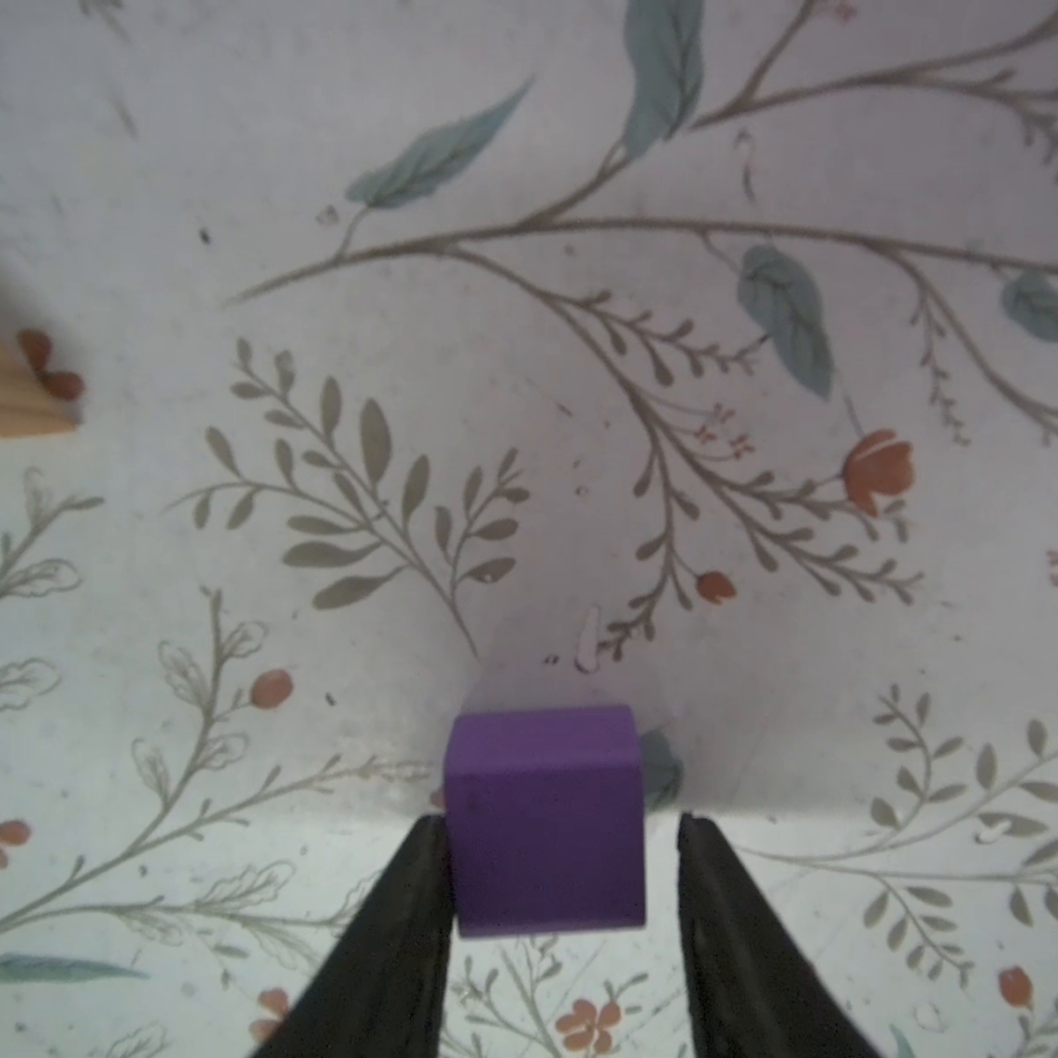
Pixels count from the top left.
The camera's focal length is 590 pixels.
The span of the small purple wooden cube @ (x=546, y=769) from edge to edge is three centimetres.
